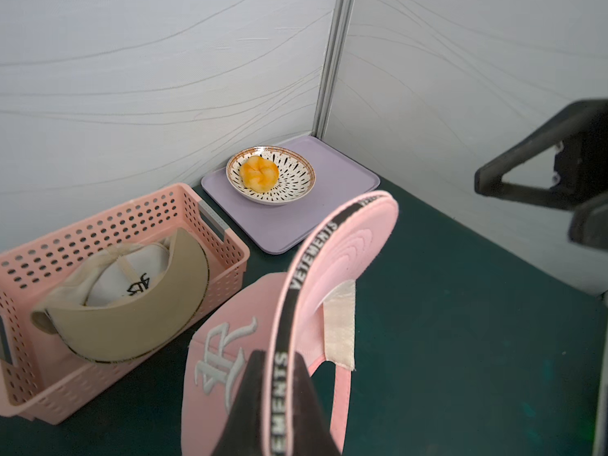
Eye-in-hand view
Prompt: is the patterned plate over 10 in wide
(yes/no)
Response: no

Prompt: depth from camera for the patterned plate
Response: Depth: 25.0 in.

Prompt: When you look at this photo, can you tell me which of the two, the pink basket or the purple tray, is positioned farther away from the camera that took it?
Response: That's the purple tray.

Prompt: Please give distance of the pink basket near (34, 358) from the patterned plate near (293, 186).
Response: About 19.9 in apart.

